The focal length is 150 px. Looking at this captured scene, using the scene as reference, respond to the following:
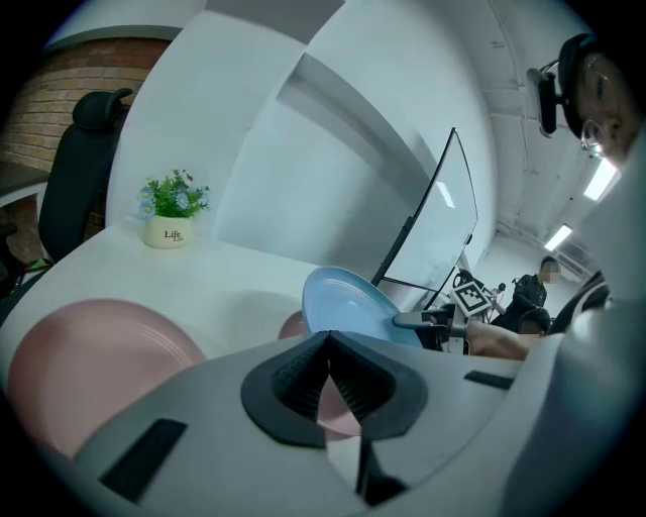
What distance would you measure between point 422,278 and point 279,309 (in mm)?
1072

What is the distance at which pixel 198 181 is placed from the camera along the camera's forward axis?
336 millimetres

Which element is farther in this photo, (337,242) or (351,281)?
(337,242)

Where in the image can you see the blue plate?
(348, 303)

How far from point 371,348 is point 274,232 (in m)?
0.703

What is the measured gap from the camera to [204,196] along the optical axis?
306 mm

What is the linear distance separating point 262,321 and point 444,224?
3.626ft

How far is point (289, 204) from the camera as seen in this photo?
26.40 inches

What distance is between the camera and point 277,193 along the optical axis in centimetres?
62.2

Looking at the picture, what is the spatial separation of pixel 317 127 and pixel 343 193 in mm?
343

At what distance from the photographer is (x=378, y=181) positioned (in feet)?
2.684

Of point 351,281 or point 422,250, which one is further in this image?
point 422,250

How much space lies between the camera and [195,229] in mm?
380

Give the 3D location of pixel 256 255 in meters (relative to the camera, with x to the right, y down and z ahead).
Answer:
(-0.230, -0.005, 0.484)

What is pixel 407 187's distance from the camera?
3.072 feet

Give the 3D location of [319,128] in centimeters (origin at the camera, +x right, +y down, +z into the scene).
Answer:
(-2.8, -57.5, 56.1)

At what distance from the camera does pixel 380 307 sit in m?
0.306

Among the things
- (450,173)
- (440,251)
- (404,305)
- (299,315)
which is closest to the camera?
(299,315)
